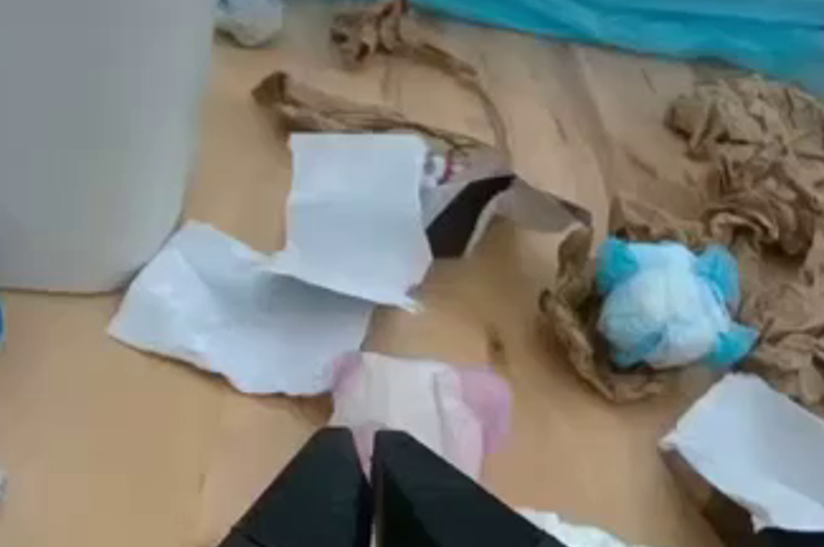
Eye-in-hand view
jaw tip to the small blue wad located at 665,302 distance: 8.4 inches
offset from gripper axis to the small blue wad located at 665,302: right: 4.6 inches, then down: 1.3 inches
